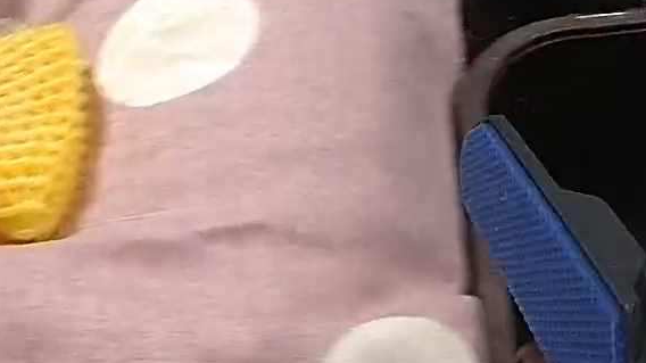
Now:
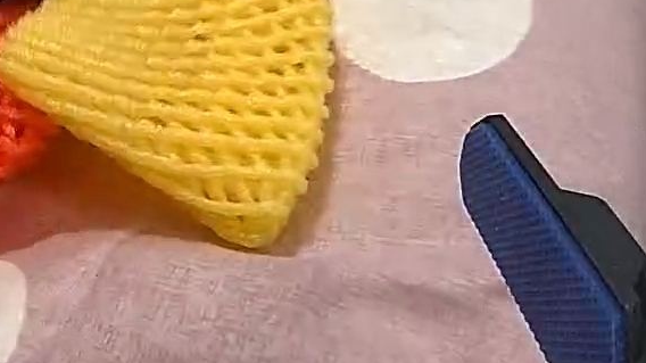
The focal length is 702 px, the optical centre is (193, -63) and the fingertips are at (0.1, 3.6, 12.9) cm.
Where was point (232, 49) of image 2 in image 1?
[2, 104]
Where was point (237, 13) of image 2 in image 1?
[6, 79]
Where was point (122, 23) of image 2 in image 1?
out of view
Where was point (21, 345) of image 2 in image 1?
out of view
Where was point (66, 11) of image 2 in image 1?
out of view
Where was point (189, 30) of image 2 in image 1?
out of view
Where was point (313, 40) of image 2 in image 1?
[63, 86]
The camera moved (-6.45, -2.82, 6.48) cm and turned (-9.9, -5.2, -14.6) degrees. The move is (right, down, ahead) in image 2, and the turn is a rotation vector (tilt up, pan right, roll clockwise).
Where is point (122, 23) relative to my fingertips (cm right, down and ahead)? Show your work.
In image 1: out of view, so can't triangulate
Estimated depth ≈ 19.2 cm
Right of the camera = (x - centre x) × depth / focal length = (122 - 193) × 19.2 / 702 = -1.9 cm
Down from the camera = (y - centre y) × depth / focal length = (23 - (-63)) × 19.2 / 702 = 2.4 cm
From the fingertips = (right, down, depth) - fingertips = (-1.9, 2.4, 19.2) - (0.1, 3.6, 12.9) = (-2.0, -1.2, 6.3) cm
Would closing now pinch that exact spot? no
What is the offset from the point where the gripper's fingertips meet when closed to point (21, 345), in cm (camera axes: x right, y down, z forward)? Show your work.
In image 1: out of view, so can't triangulate
Estimated depth ≈ 13.7 cm
Right of the camera ≈ -3.9 cm
Down from the camera ≈ 9.3 cm
From the fingertips = (right, down, depth) - fingertips = (-3.9, 9.3, 13.7) - (0.1, 3.6, 12.9) = (-4.0, 5.7, 0.8) cm
Would closing now pinch that exact spot? no
